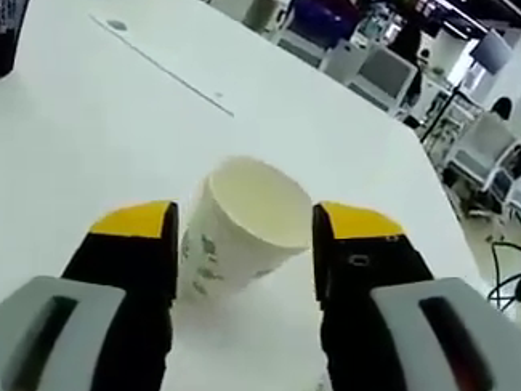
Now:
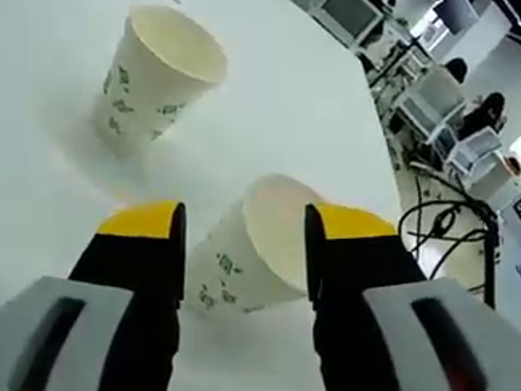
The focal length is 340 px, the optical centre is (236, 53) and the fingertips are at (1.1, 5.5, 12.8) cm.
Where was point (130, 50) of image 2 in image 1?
[212, 218]
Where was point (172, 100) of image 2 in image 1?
[260, 268]
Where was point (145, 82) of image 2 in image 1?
[232, 253]
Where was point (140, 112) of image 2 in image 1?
[228, 281]
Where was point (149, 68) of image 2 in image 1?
[235, 241]
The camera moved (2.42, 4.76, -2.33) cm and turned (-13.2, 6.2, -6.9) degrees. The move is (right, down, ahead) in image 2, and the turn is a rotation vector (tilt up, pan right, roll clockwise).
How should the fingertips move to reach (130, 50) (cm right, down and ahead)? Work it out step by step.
Same point in image 1: (212, 218)
Lens distortion: too large to triangulate
Estimated depth ≈ 19.3 cm
Right of the camera ≈ -6.2 cm
Down from the camera ≈ -0.2 cm
From the fingertips = (right, down, depth) - fingertips = (-6.2, -0.2, 19.3) - (1.1, 5.5, 12.8) = (-7.3, -5.7, 6.5) cm
Between the fingers? no
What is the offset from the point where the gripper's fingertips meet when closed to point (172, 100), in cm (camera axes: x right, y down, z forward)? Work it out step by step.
Same point in image 1: (260, 268)
Lens distortion: too large to triangulate
Estimated depth ≈ 20.0 cm
Right of the camera = (x - centre x) * depth / focal length = (172 - 236) * 20.0 / 340 = -3.8 cm
Down from the camera = (y - centre y) * depth / focal length = (100 - 53) * 20.0 / 340 = 2.8 cm
From the fingertips = (right, down, depth) - fingertips = (-3.8, 2.8, 20.0) - (1.1, 5.5, 12.8) = (-4.9, -2.7, 7.2) cm
Between the fingers? no
